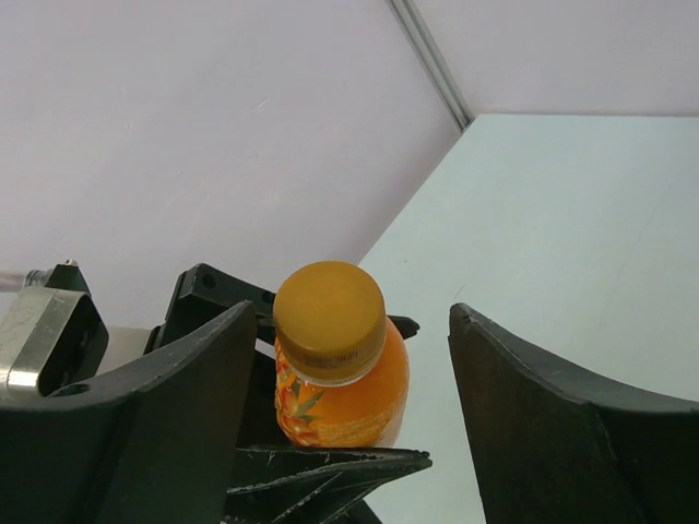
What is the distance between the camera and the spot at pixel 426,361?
621 millimetres

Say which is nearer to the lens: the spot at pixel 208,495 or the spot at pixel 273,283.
the spot at pixel 208,495

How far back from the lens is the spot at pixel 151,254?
690 millimetres

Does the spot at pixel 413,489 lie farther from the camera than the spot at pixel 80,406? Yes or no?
yes

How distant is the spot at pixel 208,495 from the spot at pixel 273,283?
735 millimetres

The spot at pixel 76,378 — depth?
171 millimetres

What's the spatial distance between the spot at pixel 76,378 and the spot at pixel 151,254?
566 millimetres

